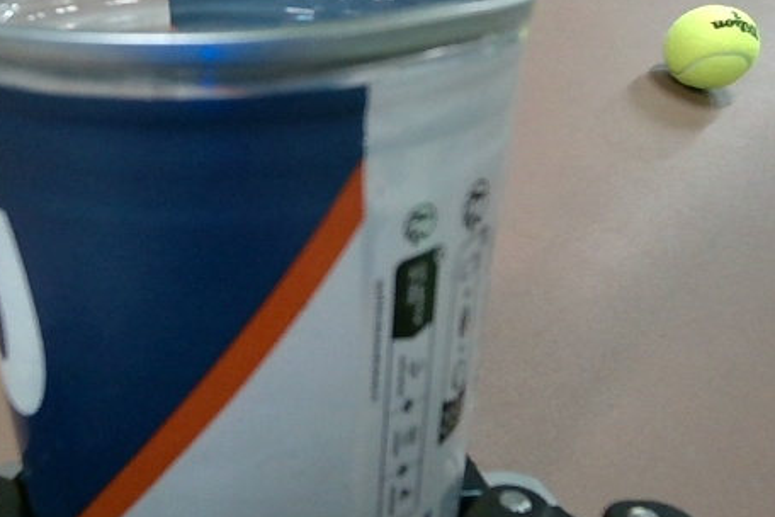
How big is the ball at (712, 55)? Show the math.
Physical size ≈ 6.6 cm
Endpoints: (712, 5), (712, 87)
Apparent size = 87 − 5 = 82 px
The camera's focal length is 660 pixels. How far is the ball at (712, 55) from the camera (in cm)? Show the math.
Distance from the camera = focal length × physical size ÷ apparent size = 660 × 6.6 ÷ 82 = 53.1 cm
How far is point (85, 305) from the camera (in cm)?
7.7
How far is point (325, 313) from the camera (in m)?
0.078
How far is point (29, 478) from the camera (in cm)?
9.6
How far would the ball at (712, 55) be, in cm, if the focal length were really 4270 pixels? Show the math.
Distance from the camera = focal length × physical size ÷ apparent size = 4270 × 6.6 ÷ 82 = 343.7 cm
